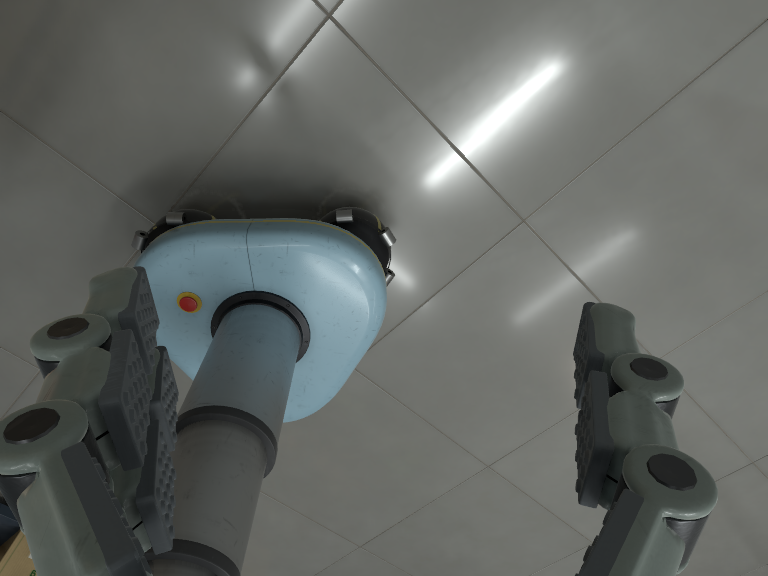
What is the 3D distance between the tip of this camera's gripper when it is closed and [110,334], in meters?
0.066

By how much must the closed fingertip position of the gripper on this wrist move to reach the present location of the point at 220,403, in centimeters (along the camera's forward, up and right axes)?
(58.1, -15.5, -23.3)

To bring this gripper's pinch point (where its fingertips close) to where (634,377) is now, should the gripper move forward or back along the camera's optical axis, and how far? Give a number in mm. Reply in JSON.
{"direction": "back", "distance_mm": 35}

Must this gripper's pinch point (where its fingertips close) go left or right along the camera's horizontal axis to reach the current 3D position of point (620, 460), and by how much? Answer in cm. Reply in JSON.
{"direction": "right", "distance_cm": 4.9}

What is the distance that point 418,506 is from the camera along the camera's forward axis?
1713 mm

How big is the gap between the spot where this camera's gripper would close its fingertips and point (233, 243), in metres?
0.816

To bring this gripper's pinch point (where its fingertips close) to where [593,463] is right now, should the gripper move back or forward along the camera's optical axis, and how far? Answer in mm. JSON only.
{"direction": "back", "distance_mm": 48}

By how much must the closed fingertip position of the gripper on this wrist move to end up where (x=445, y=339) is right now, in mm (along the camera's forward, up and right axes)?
(1203, -126, 169)

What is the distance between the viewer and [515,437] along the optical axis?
5.066ft

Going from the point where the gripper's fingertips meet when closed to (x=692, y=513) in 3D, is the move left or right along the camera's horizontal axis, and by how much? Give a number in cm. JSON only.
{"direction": "right", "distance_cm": 5.4}

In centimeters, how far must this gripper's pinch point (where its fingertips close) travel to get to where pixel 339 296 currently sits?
82.6

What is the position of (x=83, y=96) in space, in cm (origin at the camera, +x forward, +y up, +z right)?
(102.1, 39.0, -61.1)

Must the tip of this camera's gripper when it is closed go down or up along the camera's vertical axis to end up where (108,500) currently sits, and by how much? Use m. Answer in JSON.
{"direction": "down", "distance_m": 0.017}

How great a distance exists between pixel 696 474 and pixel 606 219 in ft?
3.926

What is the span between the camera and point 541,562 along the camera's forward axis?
6.211 feet

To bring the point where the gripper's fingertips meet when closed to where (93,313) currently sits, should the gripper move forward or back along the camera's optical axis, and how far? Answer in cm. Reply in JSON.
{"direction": "back", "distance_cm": 3.2}

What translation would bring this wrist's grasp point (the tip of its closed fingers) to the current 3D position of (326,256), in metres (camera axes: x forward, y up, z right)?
(0.778, 0.070, -0.102)

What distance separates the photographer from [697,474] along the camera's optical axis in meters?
0.088

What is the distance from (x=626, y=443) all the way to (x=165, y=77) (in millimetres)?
1123

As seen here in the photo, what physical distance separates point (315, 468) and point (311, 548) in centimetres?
43.6
